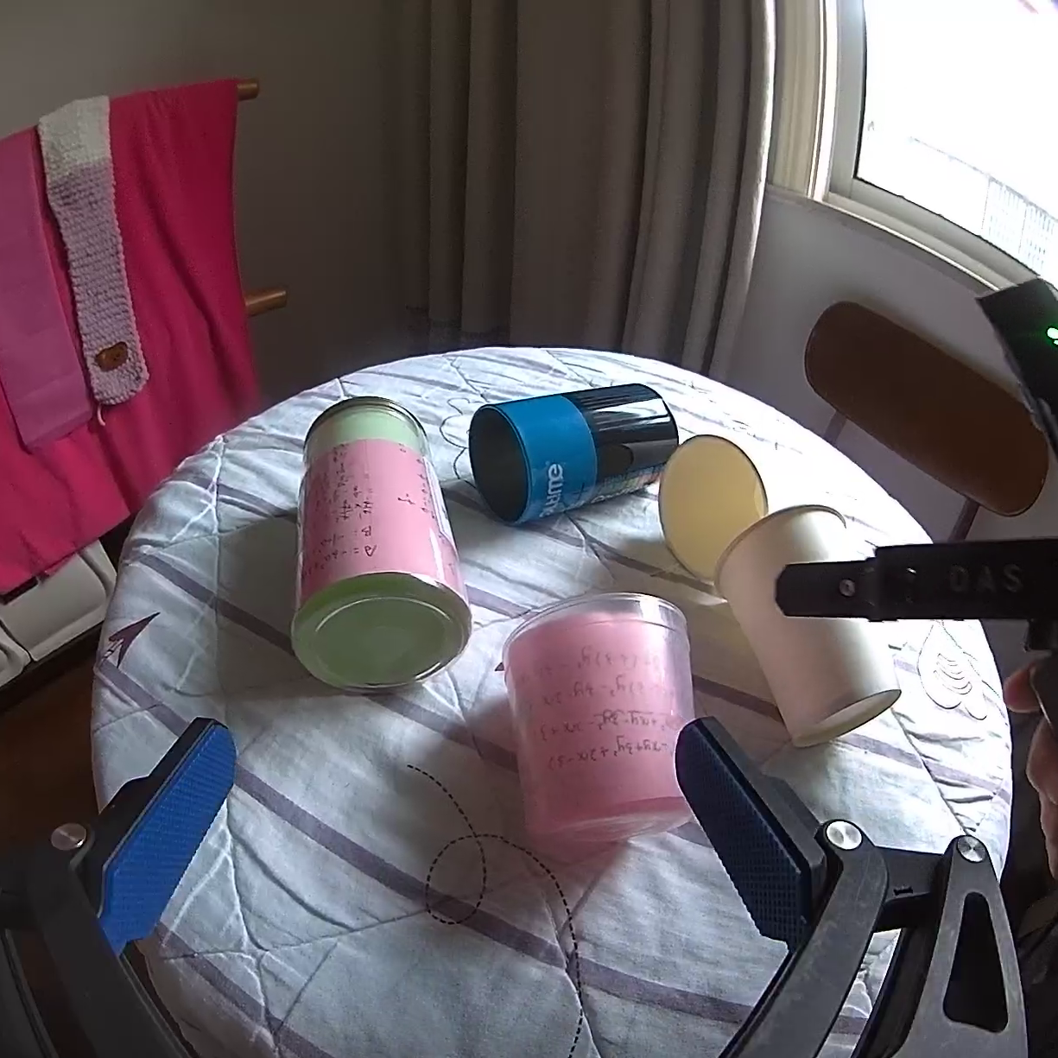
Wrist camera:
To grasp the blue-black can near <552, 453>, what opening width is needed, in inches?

roughly 2.3 in

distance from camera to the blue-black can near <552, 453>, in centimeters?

roughly 25.2 cm

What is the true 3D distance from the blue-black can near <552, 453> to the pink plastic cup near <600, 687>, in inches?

roughly 5.4 in

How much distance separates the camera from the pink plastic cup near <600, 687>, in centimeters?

roughly 15.0 cm

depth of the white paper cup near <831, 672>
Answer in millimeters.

roughly 160 mm

